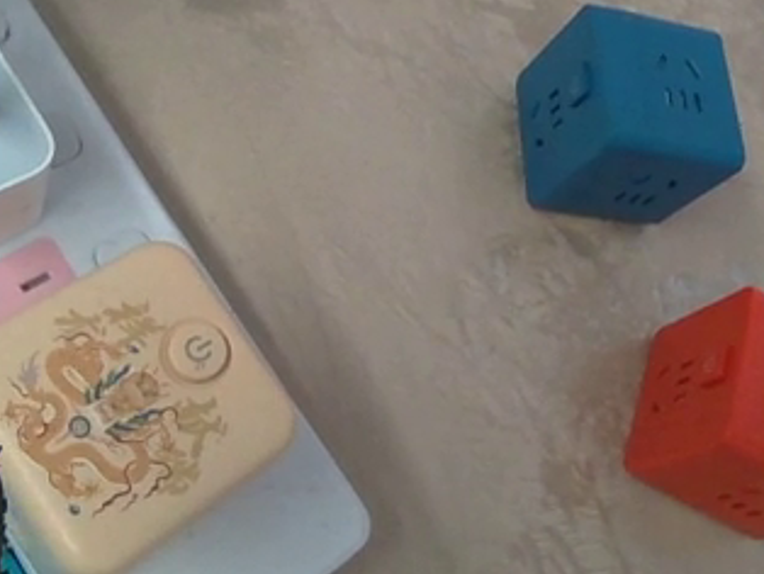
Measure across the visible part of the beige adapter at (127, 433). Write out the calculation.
Real size ≈ 5.4 cm
Edges: (41, 303), (188, 523)
Size in pixels = √((188 − 41)² + (523 − 303)²) = 265 px
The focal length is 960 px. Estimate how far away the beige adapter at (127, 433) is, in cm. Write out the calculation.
Depth = focal length × real size ÷ size in pixels = 960 × 5.4 ÷ 265 = 19.6 cm
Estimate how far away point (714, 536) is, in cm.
34.0
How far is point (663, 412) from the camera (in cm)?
32.9
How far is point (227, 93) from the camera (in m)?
0.336
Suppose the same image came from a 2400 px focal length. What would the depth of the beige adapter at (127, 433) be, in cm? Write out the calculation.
Depth = focal length × real size ÷ size in pixels = 2400 × 5.4 ÷ 265 = 48.9 cm
